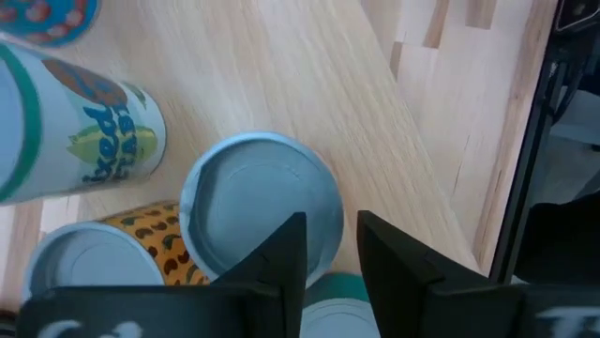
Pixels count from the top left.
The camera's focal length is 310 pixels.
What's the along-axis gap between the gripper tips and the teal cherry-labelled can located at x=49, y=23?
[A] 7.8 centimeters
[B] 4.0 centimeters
A

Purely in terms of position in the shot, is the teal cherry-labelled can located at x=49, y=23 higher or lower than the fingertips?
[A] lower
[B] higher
B

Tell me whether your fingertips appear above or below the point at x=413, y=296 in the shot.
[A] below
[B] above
B

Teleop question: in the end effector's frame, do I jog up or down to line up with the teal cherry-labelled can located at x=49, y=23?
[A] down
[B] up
B

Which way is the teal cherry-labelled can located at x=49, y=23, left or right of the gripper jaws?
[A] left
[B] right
A

